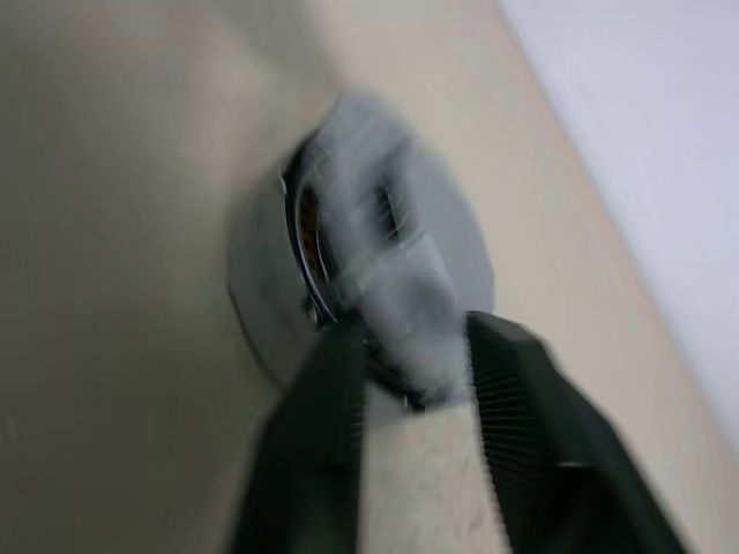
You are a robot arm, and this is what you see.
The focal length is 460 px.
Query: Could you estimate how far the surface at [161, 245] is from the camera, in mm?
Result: 106 mm
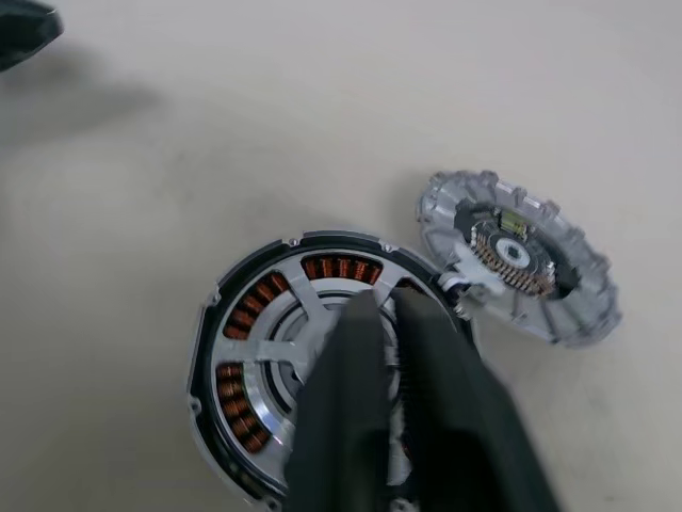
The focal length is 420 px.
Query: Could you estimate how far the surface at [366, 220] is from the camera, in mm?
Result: 188 mm
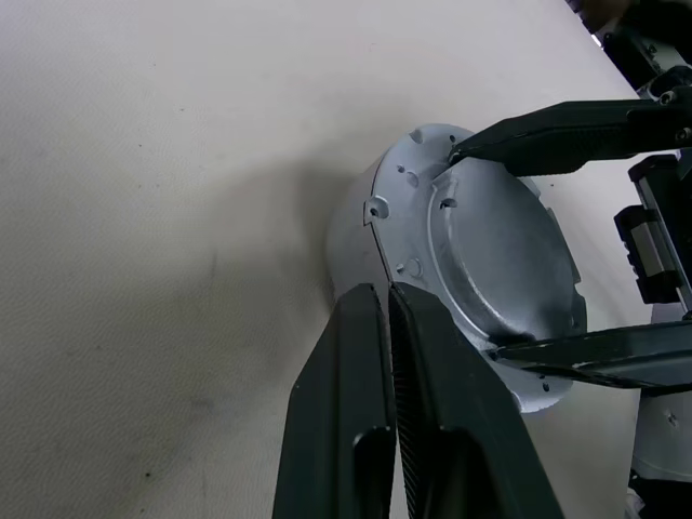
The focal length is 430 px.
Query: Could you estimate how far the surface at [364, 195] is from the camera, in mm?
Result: 126 mm
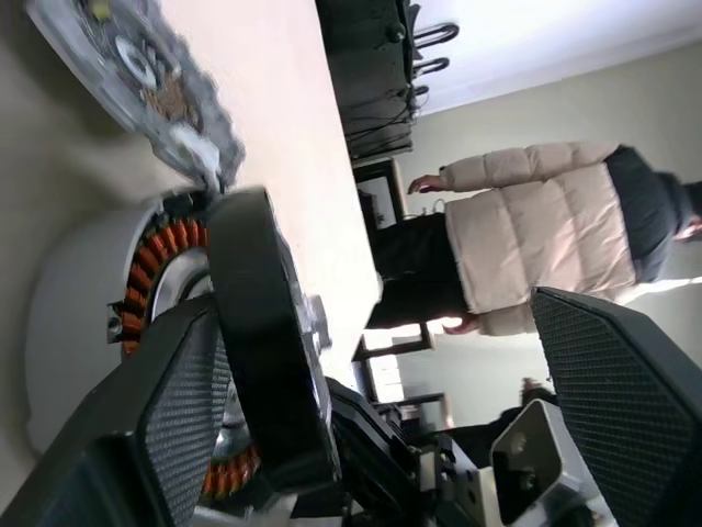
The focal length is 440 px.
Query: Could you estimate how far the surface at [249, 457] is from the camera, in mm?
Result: 124 mm
